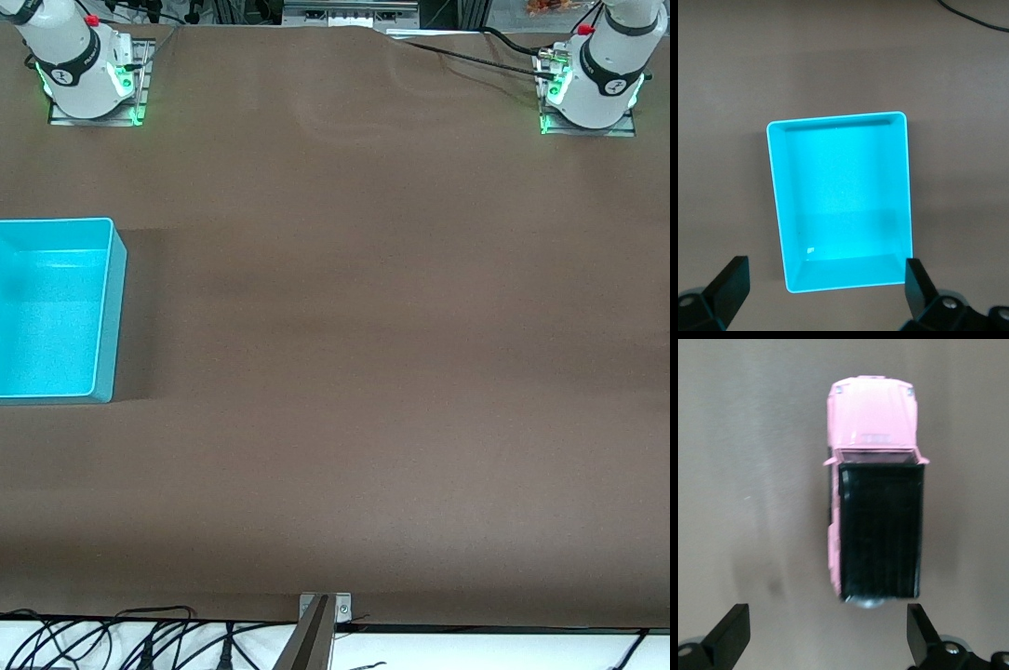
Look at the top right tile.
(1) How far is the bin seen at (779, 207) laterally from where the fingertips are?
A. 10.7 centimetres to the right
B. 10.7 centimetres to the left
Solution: B
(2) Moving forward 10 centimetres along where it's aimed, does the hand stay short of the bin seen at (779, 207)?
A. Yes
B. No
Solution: A
